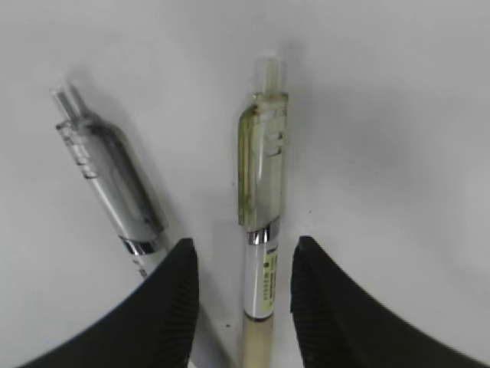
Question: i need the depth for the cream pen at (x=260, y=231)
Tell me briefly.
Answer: About 5.2 in.

